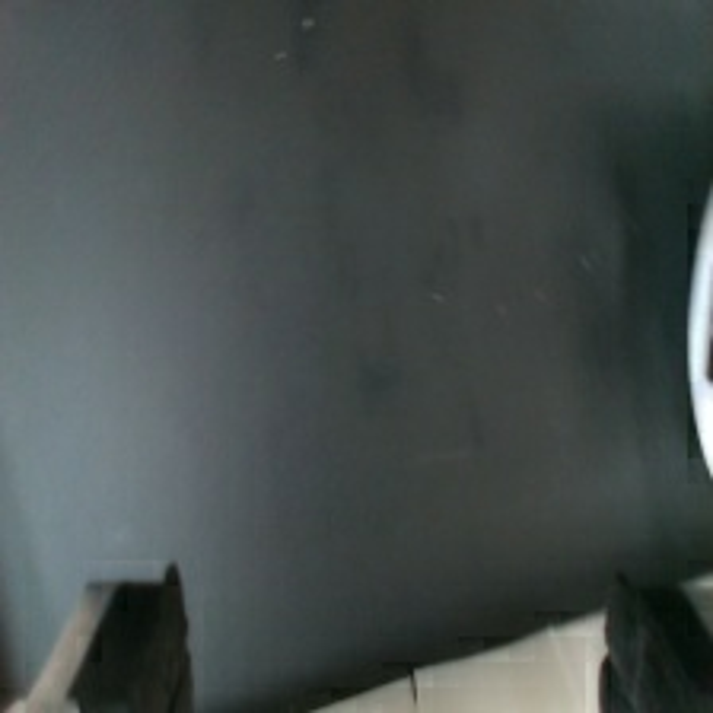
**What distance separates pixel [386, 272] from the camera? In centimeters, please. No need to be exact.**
16 centimeters

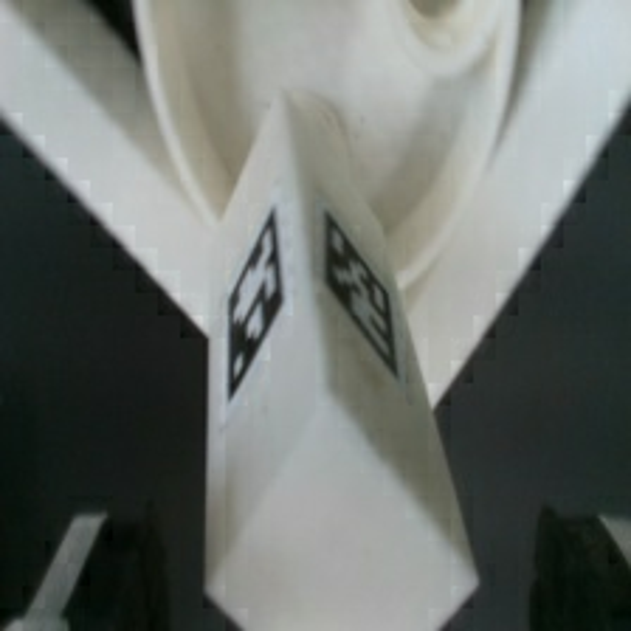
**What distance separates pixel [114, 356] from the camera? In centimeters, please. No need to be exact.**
20 centimeters

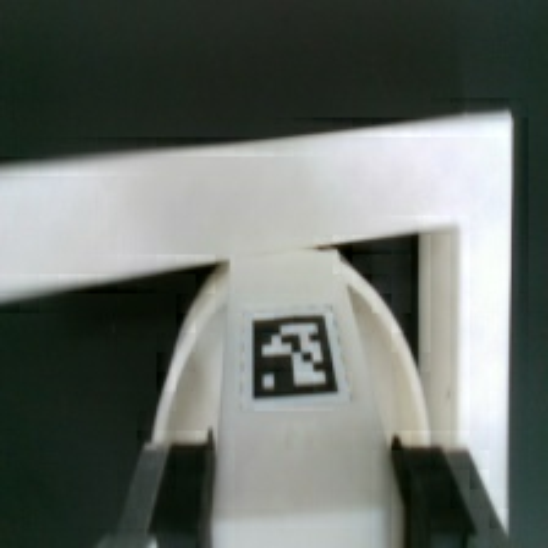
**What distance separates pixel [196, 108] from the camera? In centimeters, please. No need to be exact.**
15 centimeters

